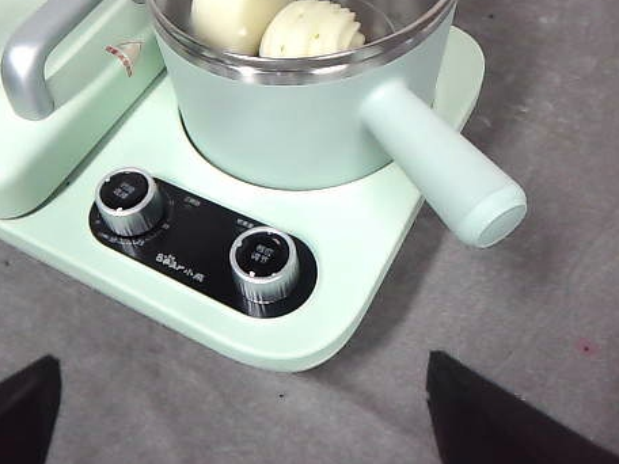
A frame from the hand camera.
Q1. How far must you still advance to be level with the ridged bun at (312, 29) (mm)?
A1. I'd say 217 millimetres.

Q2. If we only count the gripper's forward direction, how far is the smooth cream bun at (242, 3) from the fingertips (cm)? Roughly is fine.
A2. The smooth cream bun at (242, 3) is 24 centimetres ahead.

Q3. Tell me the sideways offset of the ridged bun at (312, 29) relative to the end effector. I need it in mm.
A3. Best guess: 34 millimetres right.

